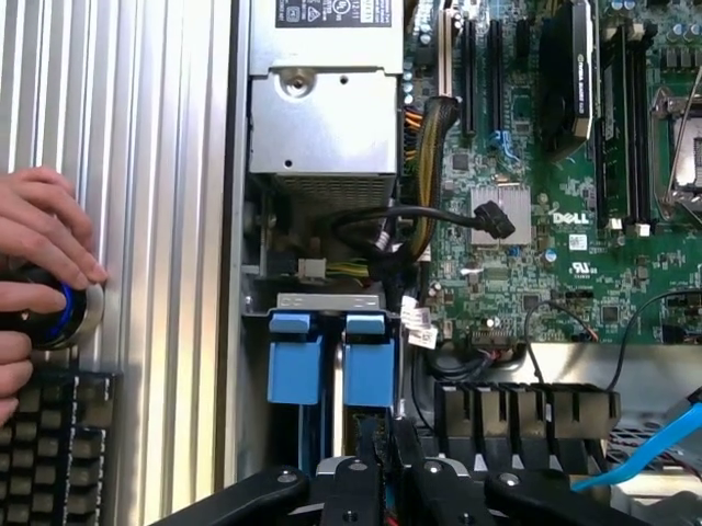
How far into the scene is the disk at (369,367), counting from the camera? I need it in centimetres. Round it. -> 19 centimetres
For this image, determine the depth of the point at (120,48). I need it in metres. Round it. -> 0.37 metres
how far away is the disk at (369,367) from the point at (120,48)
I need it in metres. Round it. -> 0.36 metres
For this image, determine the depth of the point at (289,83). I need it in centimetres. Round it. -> 19 centimetres
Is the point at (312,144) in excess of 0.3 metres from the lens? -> no
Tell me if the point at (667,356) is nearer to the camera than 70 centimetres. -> yes
